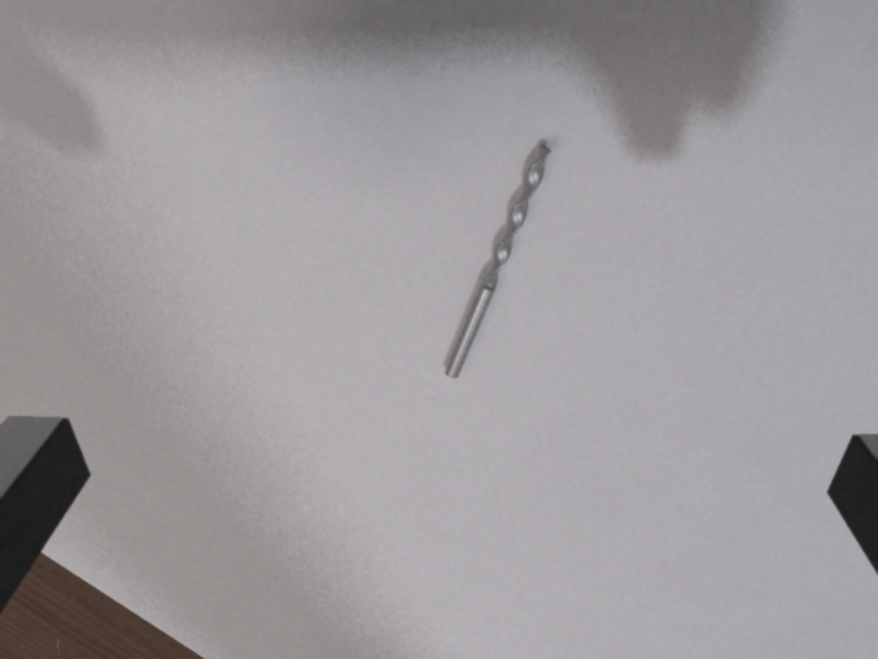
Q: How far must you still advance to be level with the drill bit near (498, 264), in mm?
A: 65 mm
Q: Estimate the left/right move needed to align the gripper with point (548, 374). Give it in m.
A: 0.023 m to the right
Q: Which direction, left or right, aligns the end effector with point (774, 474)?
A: right
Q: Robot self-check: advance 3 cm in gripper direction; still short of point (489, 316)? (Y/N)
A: Y
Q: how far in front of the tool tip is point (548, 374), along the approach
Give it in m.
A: 0.069 m
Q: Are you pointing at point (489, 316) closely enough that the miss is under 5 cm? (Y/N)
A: Y
